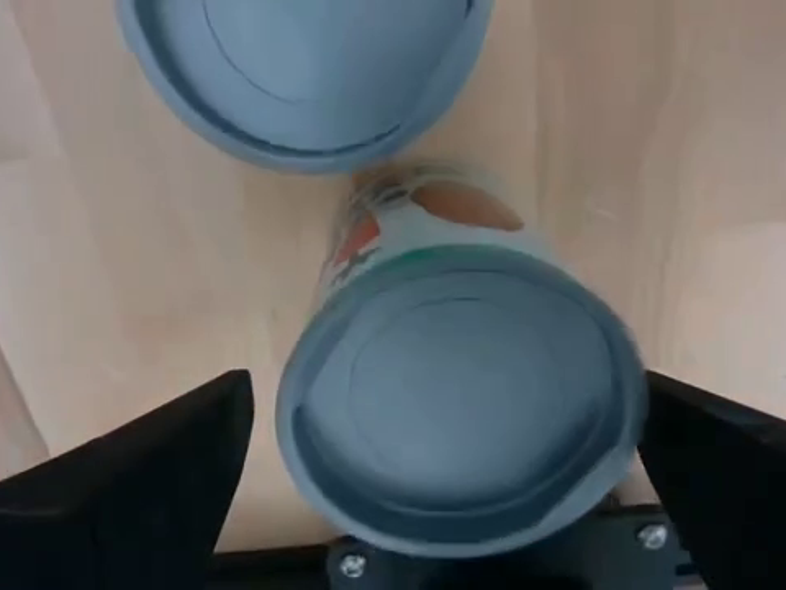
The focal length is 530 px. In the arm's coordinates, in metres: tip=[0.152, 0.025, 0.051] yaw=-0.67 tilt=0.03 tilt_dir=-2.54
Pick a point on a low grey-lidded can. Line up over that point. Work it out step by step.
Low grey-lidded can: at (460, 395)
Going straight down, the gripper lands at: (448, 387)
Gap right in the image: about 0.001 m
Gap up in the image: about 0.008 m
Image right, in the arm's axes = (cos(yaw), sin(yaw)) = (cos(-0.67), sin(-0.67)) = (0.784, -0.621)
Image up, in the arm's axes = (-sin(yaw), cos(yaw)) = (0.621, 0.784)
Move = gap right * image right + gap up * image up = 0.001 * (0.784, -0.621) + 0.008 * (0.621, 0.784) = (0.006, 0.006) m
Target = tip + move = (0.152, 0.025) + (0.006, 0.006) = (0.158, 0.031) m
Length of the move = sqrt(0.006^2 + 0.006^2) = 0.008 m
Lined up already (within 0.02 m)? 0.008 < 0.02, so yes
